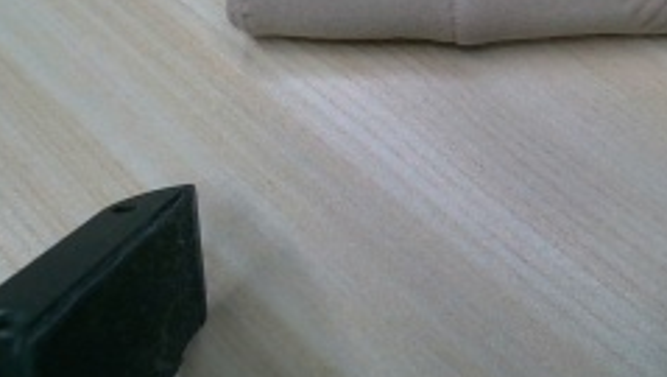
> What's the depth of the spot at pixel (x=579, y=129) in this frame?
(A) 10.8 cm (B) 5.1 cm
(A) 10.8 cm
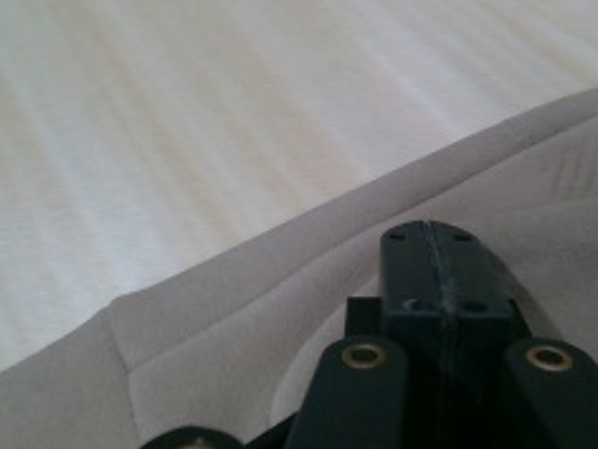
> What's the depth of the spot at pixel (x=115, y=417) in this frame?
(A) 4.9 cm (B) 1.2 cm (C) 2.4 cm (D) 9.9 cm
(D) 9.9 cm
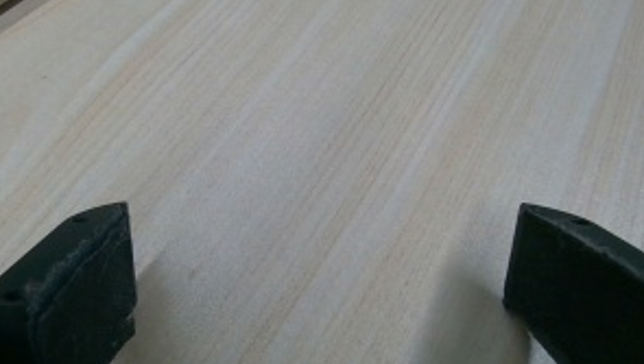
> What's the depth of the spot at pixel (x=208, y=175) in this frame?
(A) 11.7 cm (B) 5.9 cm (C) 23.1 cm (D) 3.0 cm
(A) 11.7 cm
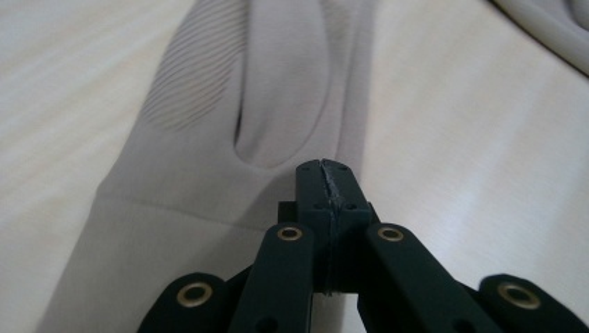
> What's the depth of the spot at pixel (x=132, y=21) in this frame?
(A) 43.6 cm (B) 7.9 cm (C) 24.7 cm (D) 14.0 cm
(D) 14.0 cm
